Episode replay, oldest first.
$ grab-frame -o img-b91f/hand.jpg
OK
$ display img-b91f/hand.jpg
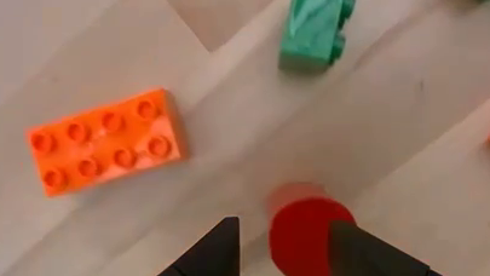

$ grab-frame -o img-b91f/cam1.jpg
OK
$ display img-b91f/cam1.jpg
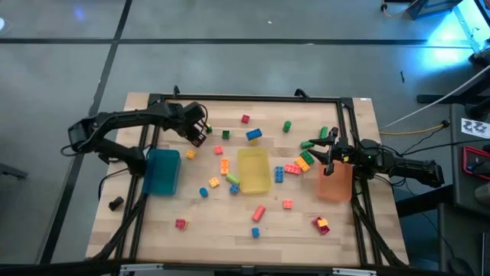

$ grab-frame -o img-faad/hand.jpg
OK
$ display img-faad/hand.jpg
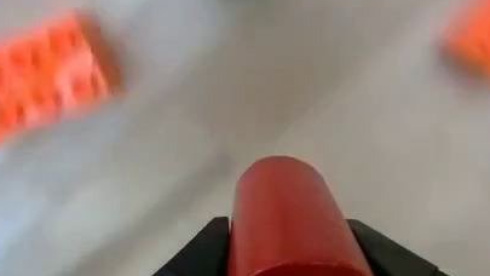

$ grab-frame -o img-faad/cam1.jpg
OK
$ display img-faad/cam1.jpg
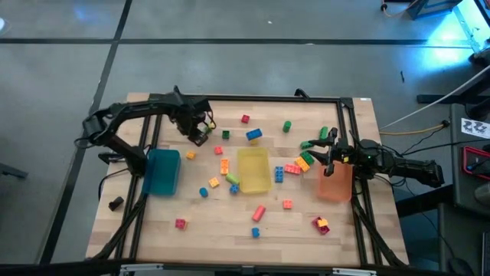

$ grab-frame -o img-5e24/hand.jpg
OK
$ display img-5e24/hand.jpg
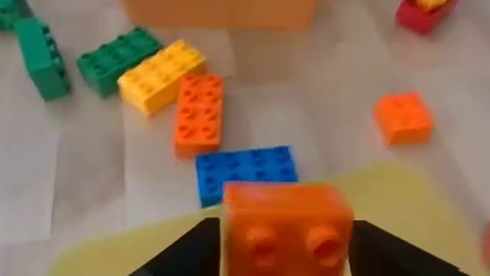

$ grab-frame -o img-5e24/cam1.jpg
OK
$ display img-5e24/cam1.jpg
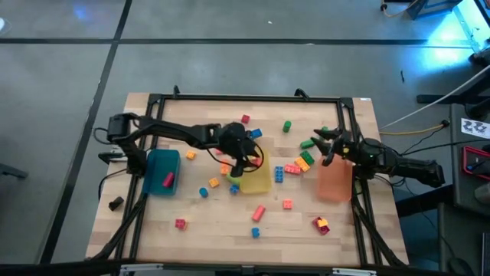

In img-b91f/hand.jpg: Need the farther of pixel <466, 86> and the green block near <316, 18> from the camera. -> pixel <466, 86>
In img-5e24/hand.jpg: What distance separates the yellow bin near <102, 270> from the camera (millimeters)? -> ~174 mm
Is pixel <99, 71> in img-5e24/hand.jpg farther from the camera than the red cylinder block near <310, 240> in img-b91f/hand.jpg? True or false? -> true
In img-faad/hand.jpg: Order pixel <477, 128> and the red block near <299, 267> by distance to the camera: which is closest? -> the red block near <299, 267>
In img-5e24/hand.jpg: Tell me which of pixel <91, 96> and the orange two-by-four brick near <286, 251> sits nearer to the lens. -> the orange two-by-four brick near <286, 251>
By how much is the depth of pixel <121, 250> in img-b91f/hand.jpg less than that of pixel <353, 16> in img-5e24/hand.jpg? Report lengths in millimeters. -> 196 mm
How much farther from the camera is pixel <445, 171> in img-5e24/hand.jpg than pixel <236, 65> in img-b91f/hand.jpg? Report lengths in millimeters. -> 93 mm
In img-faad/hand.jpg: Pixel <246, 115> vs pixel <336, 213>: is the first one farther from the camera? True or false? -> true
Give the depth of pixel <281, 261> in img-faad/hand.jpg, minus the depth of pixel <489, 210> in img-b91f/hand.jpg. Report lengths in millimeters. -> -113 mm
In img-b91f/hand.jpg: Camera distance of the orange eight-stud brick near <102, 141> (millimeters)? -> ~172 mm
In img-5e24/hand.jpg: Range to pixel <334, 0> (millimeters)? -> ~399 mm
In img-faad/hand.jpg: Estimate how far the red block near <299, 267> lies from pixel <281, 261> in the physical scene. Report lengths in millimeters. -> ~3 mm
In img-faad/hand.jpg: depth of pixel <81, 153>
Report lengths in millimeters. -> ~177 mm
